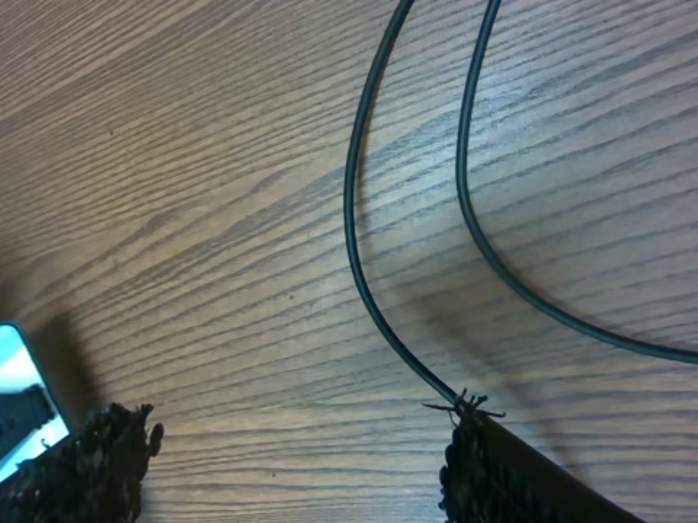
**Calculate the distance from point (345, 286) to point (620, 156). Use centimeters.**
13.0 cm

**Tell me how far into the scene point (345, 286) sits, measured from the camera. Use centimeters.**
23.6 cm

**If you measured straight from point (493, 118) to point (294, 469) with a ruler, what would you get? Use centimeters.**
20.2 cm

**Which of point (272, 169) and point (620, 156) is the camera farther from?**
Point (272, 169)

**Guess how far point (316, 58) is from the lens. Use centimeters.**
23.0 cm

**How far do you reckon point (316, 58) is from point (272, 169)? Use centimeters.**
5.8 cm

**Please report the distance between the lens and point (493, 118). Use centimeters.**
21.3 cm

